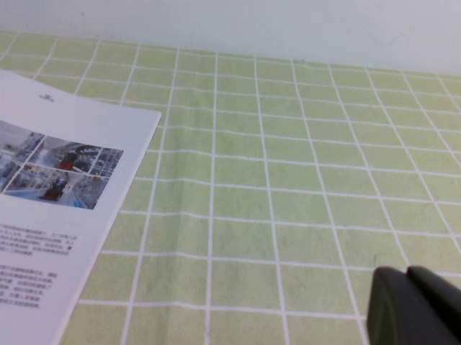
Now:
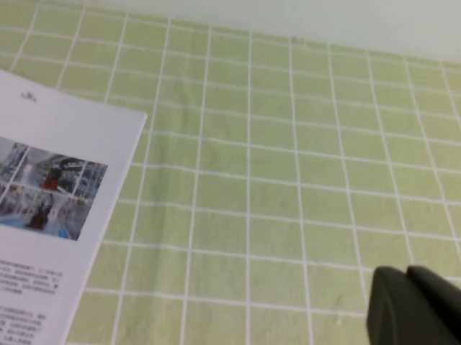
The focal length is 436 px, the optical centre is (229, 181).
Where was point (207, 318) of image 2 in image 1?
[235, 275]
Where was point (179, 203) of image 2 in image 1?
[197, 179]
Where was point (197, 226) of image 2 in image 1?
[216, 198]
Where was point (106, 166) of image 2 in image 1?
[122, 151]
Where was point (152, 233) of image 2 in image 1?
[170, 203]
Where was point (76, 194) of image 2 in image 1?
[92, 172]
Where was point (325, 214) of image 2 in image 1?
[347, 187]
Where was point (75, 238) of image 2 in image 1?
[91, 208]
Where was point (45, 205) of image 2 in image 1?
[60, 181]
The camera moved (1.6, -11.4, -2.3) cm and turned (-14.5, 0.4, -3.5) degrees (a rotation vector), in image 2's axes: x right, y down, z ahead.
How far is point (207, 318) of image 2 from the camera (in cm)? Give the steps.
Match in image 1: (235, 275)
Lens distortion: small
With the camera's turn undone = (235, 275) rotated by (14.5, -0.4, 3.5) degrees = (230, 163)
Parallax in y = 163 − 318 = -155 px
Pixels from centre = 163 − 181 = -18 px
Depth = (focal length × move down − pixels from centre × move ahead) ÷ parallax = (436 × (-11.4) − (-18) × (-2.3)) ÷ (-155) = (-4970.4 − 41.4) ÷ (-155) = -5011.8 ÷ (-155) = 32.3 cm
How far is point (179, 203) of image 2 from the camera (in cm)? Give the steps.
Match in image 1: (197, 179)
Lens distortion: small
With the camera's turn undone = (197, 179) rotated by (14.5, -0.4, 3.5) degrees = (196, 64)
Parallax in y = 64 − 203 = -139 px
Pixels from centre = 64 − 181 = -117 px
Depth = (focal length × move down − pixels from centre × move ahead) ÷ parallax = (436 × (-11.4) − (-117) × (-2.3)) ÷ (-139) = (-4970.4 − 269.1) ÷ (-139) = -5239.5 ÷ (-139) = 37.7 cm
